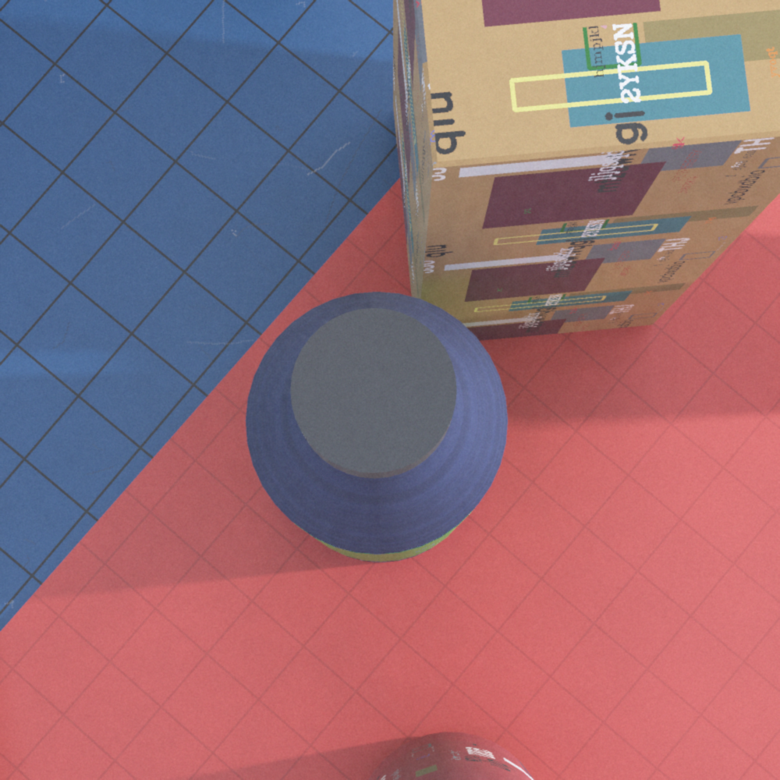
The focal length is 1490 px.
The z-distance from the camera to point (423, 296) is 35.8 cm.
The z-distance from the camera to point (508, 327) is 41.2 cm.
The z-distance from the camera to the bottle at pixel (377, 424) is 26.8 cm.
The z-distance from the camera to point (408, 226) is 40.3 cm.
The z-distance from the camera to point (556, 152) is 24.9 cm.
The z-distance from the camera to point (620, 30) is 25.1 cm.
